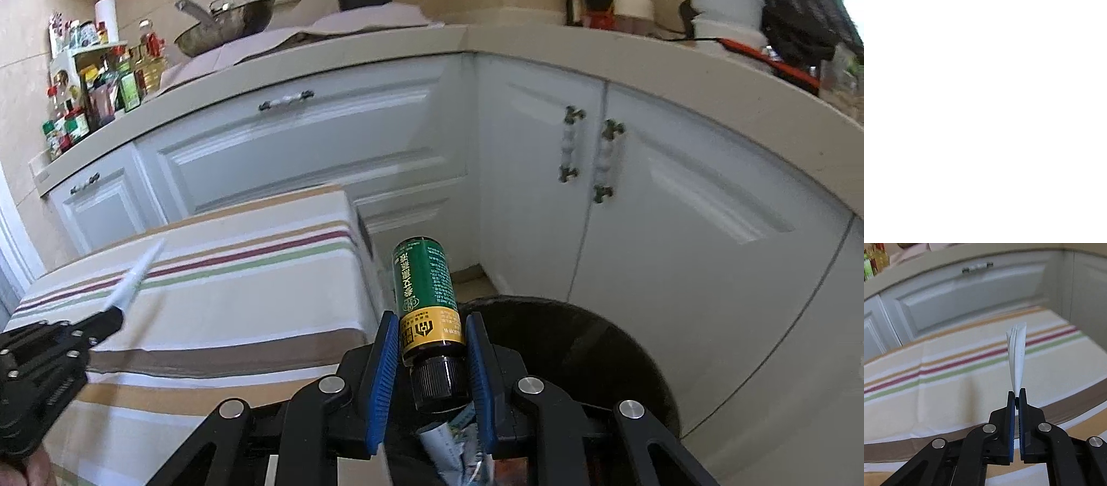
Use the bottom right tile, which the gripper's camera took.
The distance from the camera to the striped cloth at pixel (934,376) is 25.4 cm.
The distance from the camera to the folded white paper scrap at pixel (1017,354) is 13.6 cm.
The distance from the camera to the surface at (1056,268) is 61.0 cm.
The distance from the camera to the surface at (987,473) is 13.4 cm.
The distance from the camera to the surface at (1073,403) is 16.6 cm.
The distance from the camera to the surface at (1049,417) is 16.3 cm.
